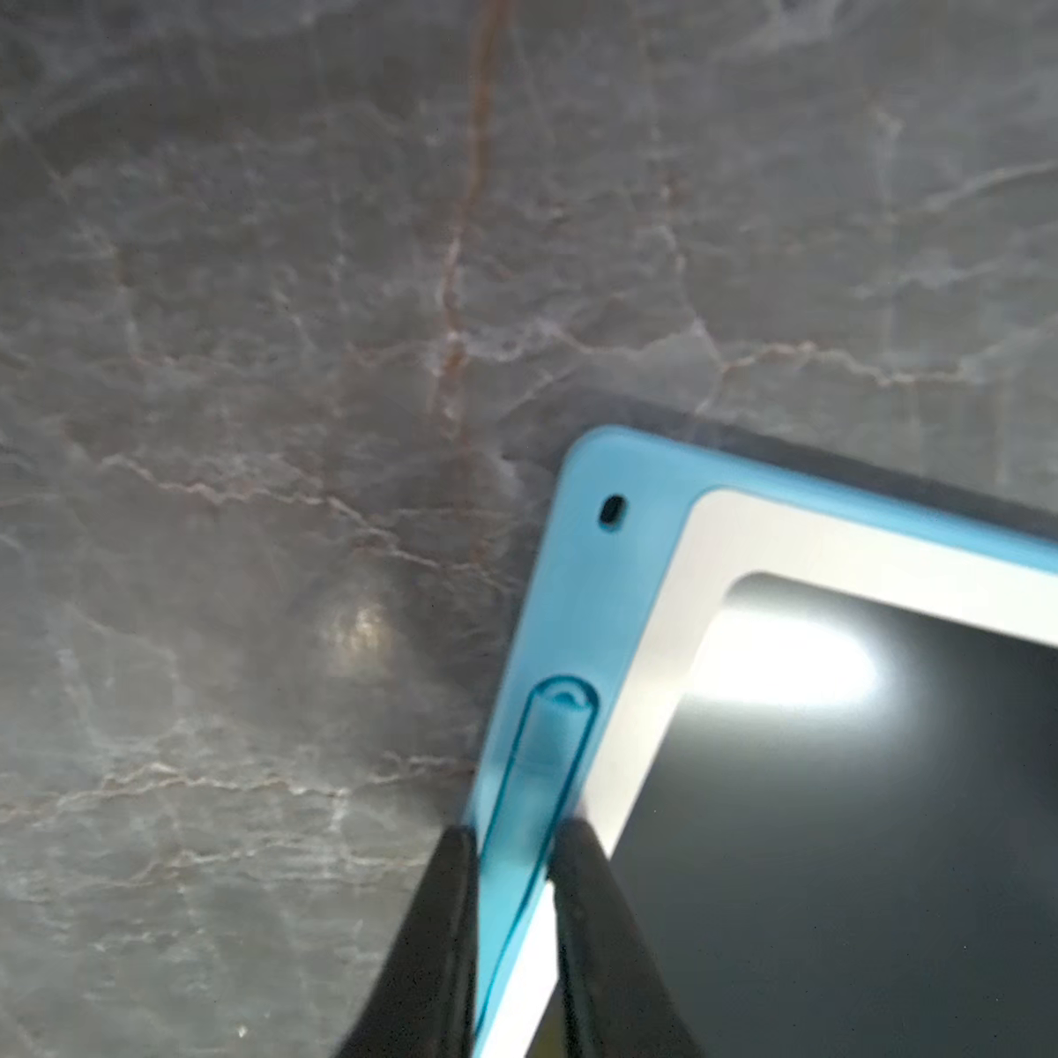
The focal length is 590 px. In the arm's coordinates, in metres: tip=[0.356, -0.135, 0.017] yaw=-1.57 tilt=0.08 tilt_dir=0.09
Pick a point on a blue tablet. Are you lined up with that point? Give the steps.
Blue tablet: pixel (931, 778)
Going straight down, the gripper lands at: (499, 856)
Gap right in the image ≈ 0.063 m
Gap up in the image ≈ 0.018 m
Image right, in the arm's axes = (cos(yaw), sin(yaw)) = (cos(-1.57), sin(-1.57)) = (0.001, -1.000)
Image up, in the arm's axes = (-sin(yaw), cos(yaw)) = (1.000, 0.001)
Move = gap right × image right + gap up × image up = 0.063 × (0.001, -1.000) + 0.018 × (1.000, 0.001) = (0.018, -0.063) m
Goal = tip + move = (0.356, -0.135) + (0.018, -0.063) = (0.374, -0.198) m
Distance to move = √(0.018² + (-0.063)²) = 0.066 m
Lined up (within 0.02 m)? 0.066 ≥ 0.02, so no
